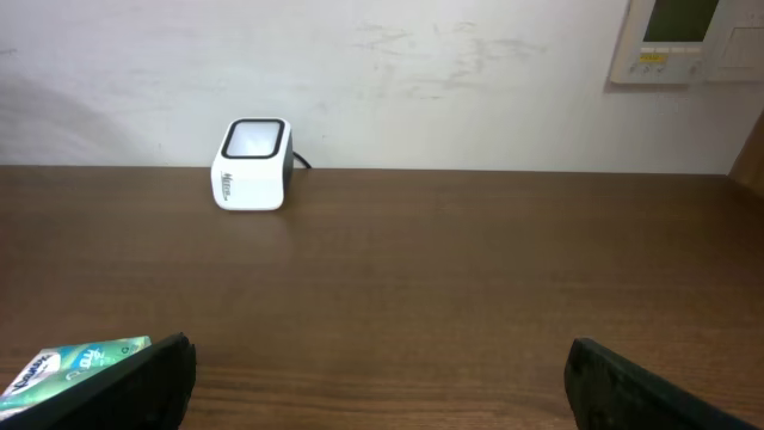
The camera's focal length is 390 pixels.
> If they were matching objects, which would take up more pixels in this wrist-camera shot, the scanner or the packet at (72, 366)?
The packet
> If the scanner slides left in the image, does the sideways gap between it and the packet at (72, 366) get smaller?
Yes
> Is the statement 'the packet at (72, 366) is to the left of the gripper, as the camera sees it' true or false?
True
> If you had to nudge the scanner out of the gripper's reach, which direction, left or right, in the camera frame would you nudge it?
Left
> If y coordinates were measured upward from the bottom edge of the photo, which of the scanner or the packet at (72, 366) would have the smaller y?
The packet
